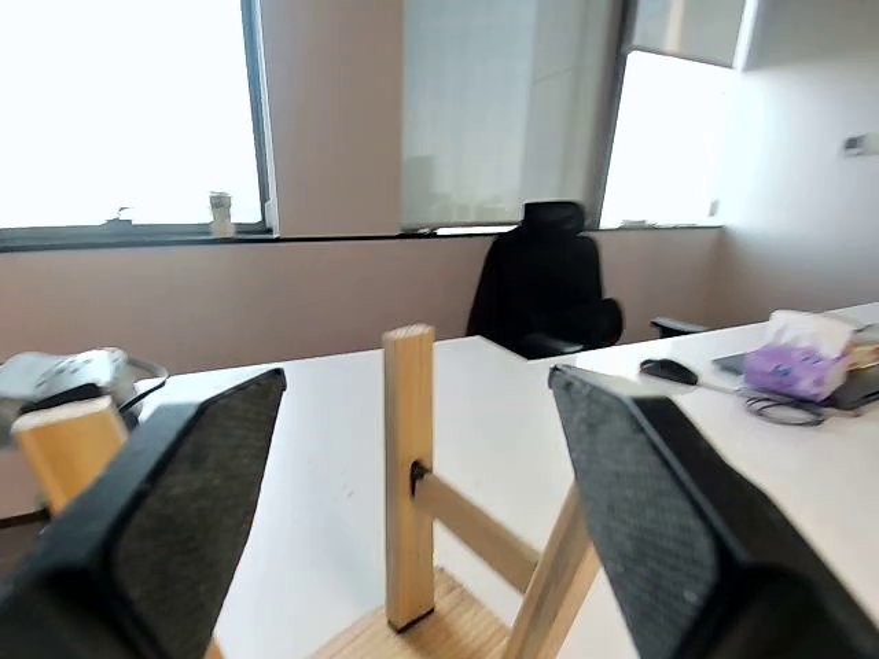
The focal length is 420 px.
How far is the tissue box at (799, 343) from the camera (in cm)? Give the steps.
True size ≈ 14.0 cm
Edges: (790, 395), (805, 313)
Size in pixels = √((805 − 790)² + (395 − 313)²) = 83 px
Distance from the camera = focal length × true size ÷ size in pixels = 420 × 14.0 ÷ 83 = 70.8 cm
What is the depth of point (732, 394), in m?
0.716
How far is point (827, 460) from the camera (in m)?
0.529
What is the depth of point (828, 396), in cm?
67.5
